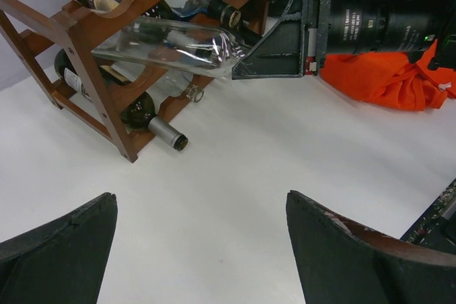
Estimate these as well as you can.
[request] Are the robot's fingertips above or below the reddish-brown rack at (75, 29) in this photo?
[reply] below
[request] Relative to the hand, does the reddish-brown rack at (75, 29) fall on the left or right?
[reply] left
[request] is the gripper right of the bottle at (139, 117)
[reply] yep
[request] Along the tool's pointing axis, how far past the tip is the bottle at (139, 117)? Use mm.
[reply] 294mm
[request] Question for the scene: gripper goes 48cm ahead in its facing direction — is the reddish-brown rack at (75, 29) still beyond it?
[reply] nope
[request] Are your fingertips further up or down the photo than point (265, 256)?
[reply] up
